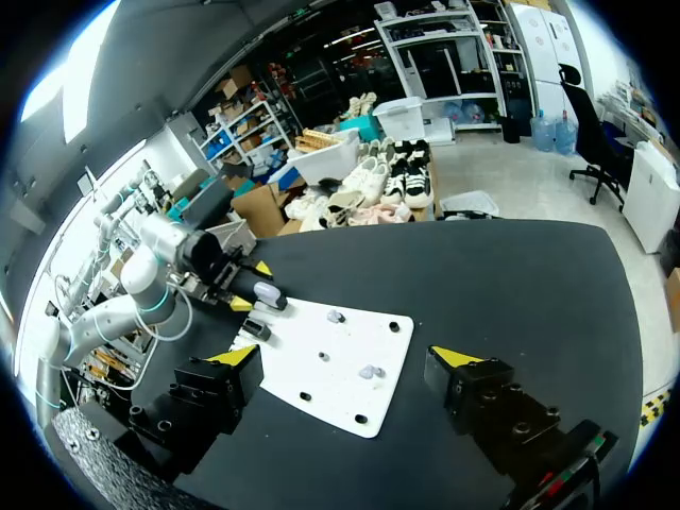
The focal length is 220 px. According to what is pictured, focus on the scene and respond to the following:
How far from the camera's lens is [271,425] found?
0.244m

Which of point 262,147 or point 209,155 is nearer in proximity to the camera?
point 262,147

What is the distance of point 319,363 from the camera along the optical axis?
0.919 feet

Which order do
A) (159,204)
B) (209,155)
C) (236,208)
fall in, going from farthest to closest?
(209,155)
(236,208)
(159,204)

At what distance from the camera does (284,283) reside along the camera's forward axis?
0.436 m

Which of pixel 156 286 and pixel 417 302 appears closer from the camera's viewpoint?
pixel 417 302

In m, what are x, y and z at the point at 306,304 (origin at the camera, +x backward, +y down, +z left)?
(-0.362, 0.062, 0.063)

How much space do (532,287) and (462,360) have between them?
0.248 meters

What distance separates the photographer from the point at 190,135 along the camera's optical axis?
3.485 m

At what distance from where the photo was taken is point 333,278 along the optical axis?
388 mm

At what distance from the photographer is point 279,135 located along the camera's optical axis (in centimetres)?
306.4

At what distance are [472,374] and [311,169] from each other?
1343 millimetres

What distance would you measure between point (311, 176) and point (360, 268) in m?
1.091

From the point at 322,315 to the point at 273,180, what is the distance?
2183 millimetres

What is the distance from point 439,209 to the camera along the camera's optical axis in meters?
1.216

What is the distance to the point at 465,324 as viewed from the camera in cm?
24.2

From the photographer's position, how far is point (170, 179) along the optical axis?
3.298 metres

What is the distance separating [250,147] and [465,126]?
11.403 feet

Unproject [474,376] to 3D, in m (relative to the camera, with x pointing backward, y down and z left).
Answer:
(-0.063, 0.039, -0.046)

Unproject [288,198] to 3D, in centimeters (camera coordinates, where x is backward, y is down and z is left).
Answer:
(-189.4, -61.4, 50.2)

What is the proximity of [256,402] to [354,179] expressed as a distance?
931 mm

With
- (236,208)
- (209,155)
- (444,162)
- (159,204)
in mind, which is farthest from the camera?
(209,155)

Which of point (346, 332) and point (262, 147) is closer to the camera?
point (346, 332)
